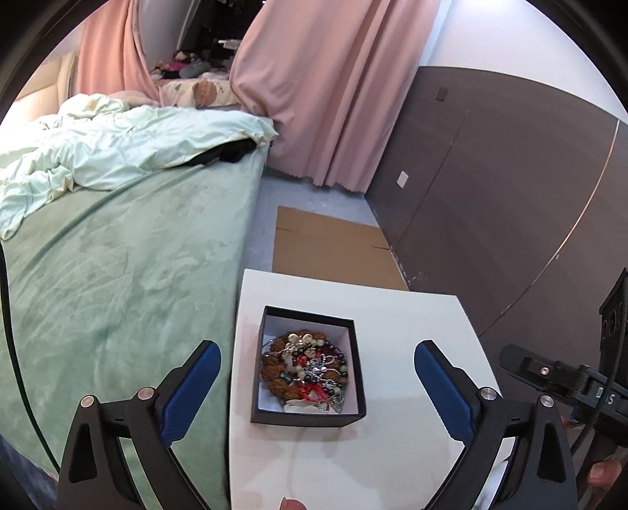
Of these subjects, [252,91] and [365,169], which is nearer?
[252,91]

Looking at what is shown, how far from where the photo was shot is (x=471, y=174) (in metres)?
0.811

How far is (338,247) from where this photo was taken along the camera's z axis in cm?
125.6

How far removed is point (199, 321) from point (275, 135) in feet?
2.439

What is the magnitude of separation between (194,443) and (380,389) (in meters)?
0.233

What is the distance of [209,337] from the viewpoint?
0.269m

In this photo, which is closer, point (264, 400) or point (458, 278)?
point (264, 400)

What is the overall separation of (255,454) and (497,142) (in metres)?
1.152

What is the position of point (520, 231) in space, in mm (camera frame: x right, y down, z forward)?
(683, -138, 582)

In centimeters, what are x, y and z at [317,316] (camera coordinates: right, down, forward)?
(0.2, 4.9, 26.6)

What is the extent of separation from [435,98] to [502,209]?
0.863 m

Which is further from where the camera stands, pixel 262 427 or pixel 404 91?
pixel 404 91

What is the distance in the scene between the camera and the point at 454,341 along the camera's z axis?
376 mm

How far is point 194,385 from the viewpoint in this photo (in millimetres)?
77

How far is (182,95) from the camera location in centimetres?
111.9

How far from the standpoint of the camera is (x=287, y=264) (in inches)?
41.83

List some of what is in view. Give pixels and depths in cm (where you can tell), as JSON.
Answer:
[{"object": "black box", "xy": [359, 377], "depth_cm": 22.9}, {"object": "rumpled pale duvet", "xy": [118, 153]}, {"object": "white table", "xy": [412, 318], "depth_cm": 39.0}, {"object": "flat cardboard sheet", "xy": [330, 247], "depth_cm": 123.9}, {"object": "green bed", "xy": [118, 275], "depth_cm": 27.0}]

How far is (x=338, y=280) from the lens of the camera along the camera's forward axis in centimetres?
107.7
